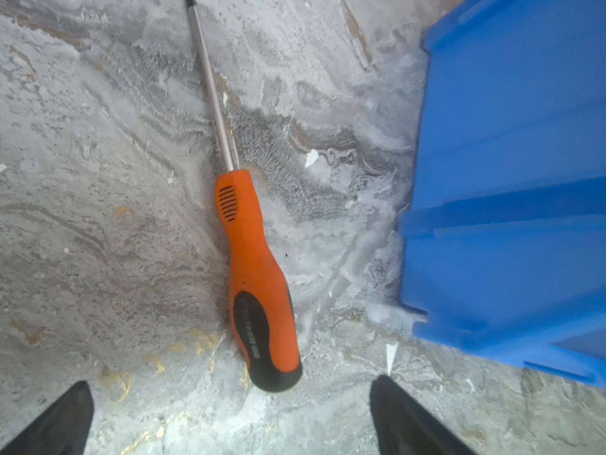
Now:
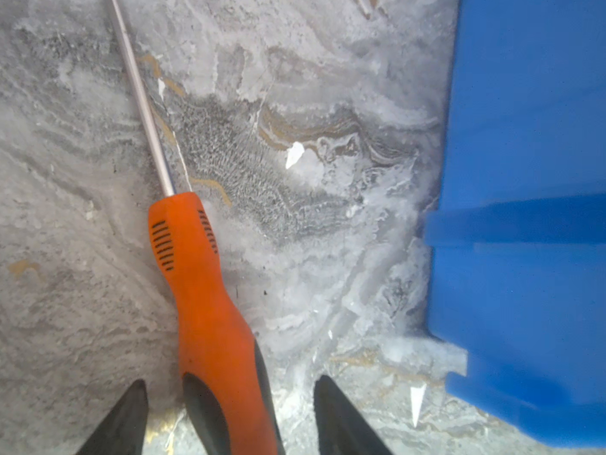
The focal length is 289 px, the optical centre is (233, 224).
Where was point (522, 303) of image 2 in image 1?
[463, 268]
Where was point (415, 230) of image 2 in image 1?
[393, 225]
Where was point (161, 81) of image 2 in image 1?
[225, 94]
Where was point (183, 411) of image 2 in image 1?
[223, 335]
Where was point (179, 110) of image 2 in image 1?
[235, 115]
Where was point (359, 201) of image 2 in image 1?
[354, 198]
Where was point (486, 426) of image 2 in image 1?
[441, 384]
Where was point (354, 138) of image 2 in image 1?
[353, 152]
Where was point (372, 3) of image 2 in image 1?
[368, 61]
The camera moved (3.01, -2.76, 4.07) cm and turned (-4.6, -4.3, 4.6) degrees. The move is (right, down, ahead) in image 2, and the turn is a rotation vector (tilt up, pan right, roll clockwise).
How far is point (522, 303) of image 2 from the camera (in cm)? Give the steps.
In image 1: (463, 268)
Lens distortion: small
With the camera's turn undone = (463, 268) rotated by (4.6, 4.3, -4.6) degrees = (501, 226)
Disparity in y = 226 - 303 = -77 px
Pixels from centre = 226 - 224 = 2 px
Depth = (focal length · move down - pixels from centre · move ahead) / disparity = (289 · (-2.76) - 2 · 4.07) / (-77) = (-797.64 - 8.14) / (-77) = -805.78 / (-77) = 10.5 cm
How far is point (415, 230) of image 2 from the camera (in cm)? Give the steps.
In image 1: (393, 225)
Lens distortion: small
With the camera's turn undone = (393, 225) rotated by (4.6, 4.3, -4.6) degrees = (422, 187)
Disparity in y = 187 - 230 = -43 px
Pixels from centre = 187 - 224 = -37 px
Depth = (focal length · move down - pixels from centre · move ahead) / disparity = (289 · (-2.76) - (-37) · 4.07) / (-43) = (-797.64 - (-150.59)) / (-43) = -647.05 / (-43) = 15.0 cm
